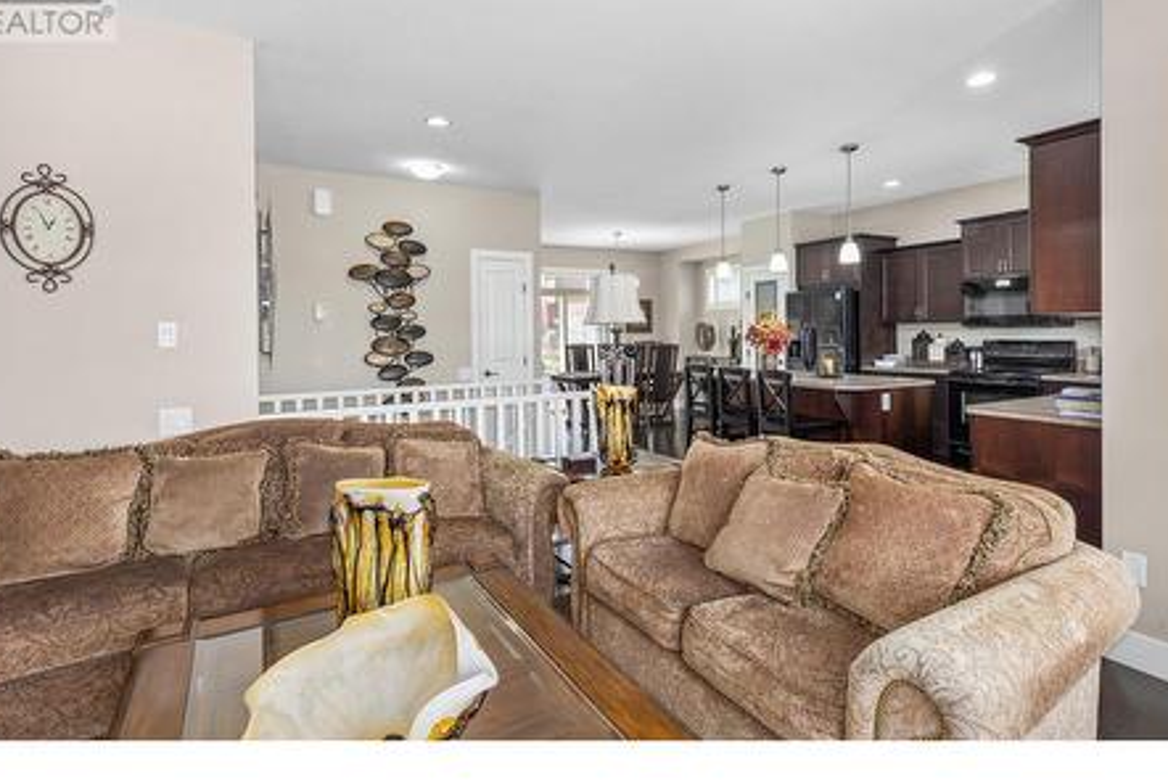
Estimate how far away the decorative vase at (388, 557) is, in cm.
140.1
